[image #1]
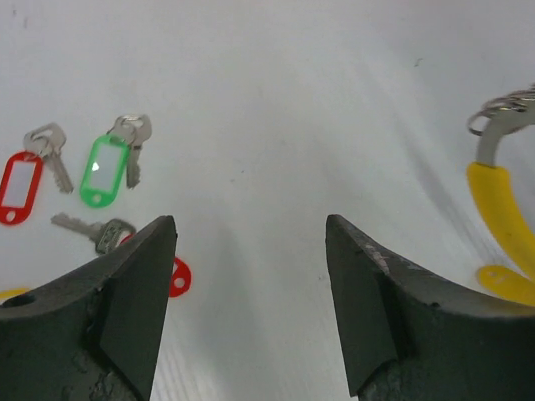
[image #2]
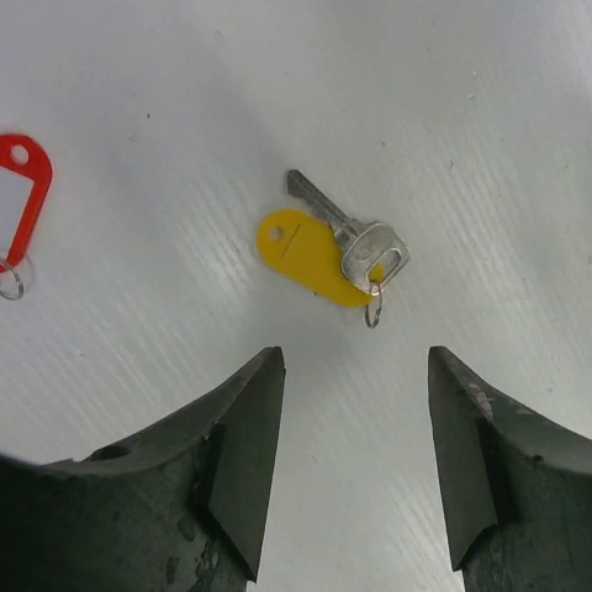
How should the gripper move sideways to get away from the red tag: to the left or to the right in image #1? right
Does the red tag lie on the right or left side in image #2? left
